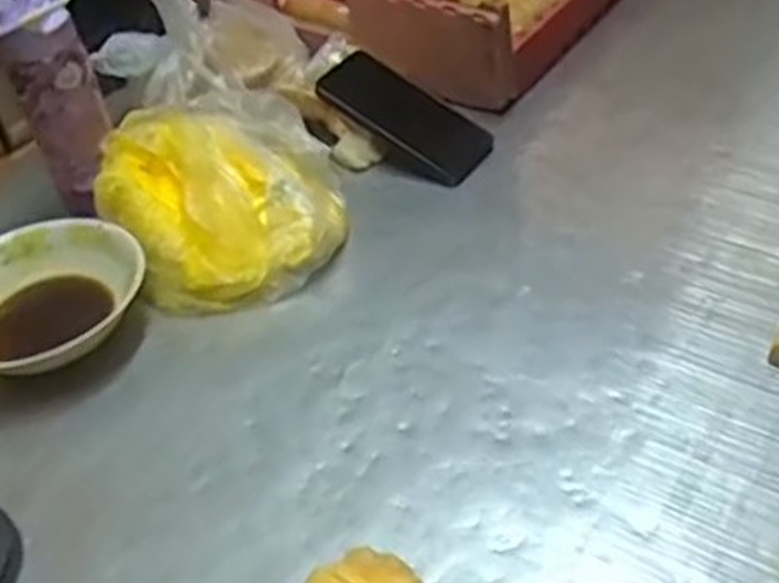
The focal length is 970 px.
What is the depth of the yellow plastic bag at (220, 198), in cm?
85.7
